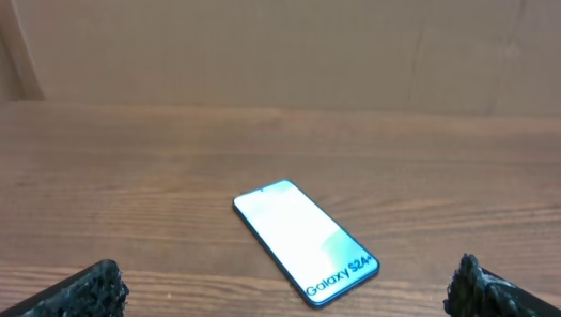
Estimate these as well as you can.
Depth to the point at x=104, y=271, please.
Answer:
~3.5 inches
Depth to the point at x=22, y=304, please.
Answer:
~2.8 inches
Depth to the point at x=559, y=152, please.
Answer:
~18.8 inches
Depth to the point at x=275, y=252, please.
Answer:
~12.7 inches
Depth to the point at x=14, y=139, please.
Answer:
~20.9 inches
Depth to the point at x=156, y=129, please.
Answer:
~21.8 inches
